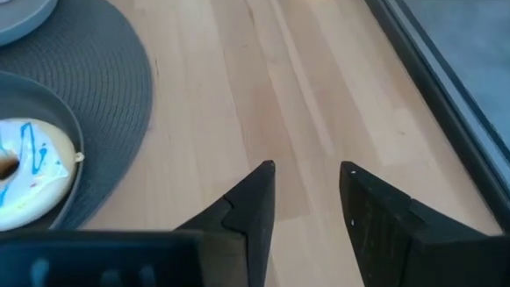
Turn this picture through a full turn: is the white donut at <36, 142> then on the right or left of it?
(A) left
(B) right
A
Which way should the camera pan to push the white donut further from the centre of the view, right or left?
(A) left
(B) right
B
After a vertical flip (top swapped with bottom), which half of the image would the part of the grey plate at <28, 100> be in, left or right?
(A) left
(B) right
A
